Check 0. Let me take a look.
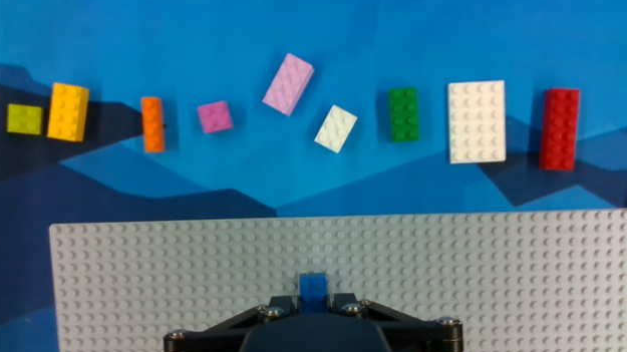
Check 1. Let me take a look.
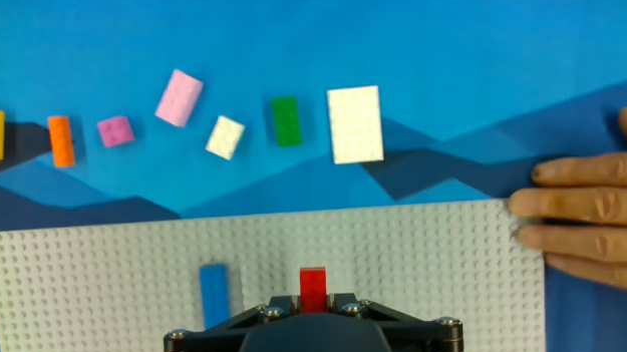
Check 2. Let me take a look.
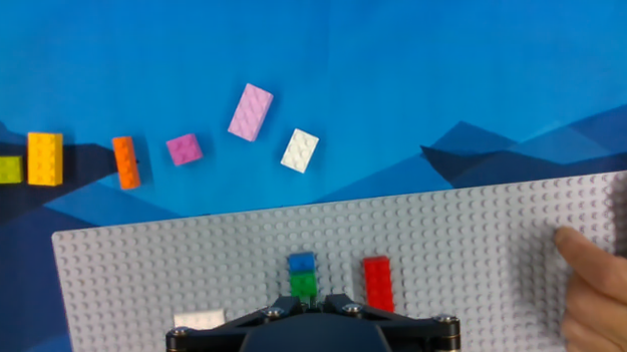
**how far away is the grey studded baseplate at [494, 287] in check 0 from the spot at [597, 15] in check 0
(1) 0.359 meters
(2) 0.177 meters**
2

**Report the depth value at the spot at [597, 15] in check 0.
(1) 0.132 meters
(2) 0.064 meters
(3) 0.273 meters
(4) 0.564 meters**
3

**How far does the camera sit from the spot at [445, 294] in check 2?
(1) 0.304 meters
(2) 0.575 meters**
1

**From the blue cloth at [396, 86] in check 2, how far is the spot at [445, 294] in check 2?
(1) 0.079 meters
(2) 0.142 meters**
2

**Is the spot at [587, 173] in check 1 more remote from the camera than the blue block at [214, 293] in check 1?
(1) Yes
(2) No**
2

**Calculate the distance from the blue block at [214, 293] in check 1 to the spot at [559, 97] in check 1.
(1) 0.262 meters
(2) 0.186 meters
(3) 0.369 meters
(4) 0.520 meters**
1

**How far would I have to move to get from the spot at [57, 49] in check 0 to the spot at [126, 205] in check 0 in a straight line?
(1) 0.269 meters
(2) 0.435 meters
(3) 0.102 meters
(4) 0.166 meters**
3

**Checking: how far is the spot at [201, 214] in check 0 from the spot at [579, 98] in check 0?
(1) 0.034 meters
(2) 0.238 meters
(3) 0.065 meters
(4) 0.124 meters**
2

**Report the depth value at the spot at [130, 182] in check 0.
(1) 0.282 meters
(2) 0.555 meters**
1

